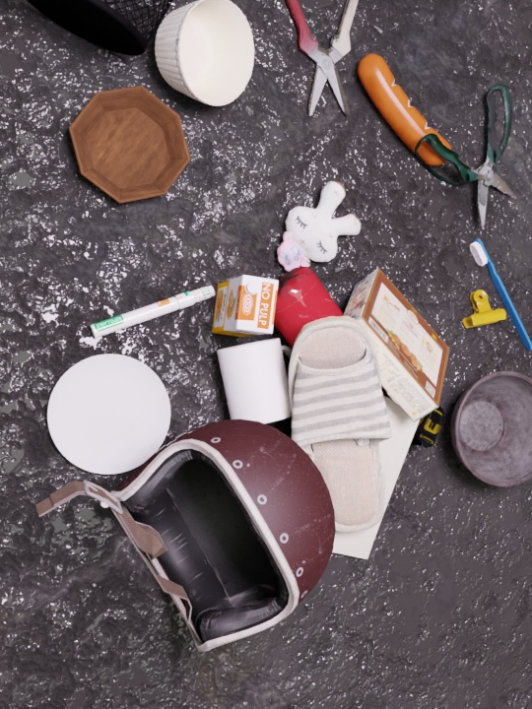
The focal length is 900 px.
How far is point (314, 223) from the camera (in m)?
1.076
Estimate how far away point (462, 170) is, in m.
1.148
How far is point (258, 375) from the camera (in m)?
1.023
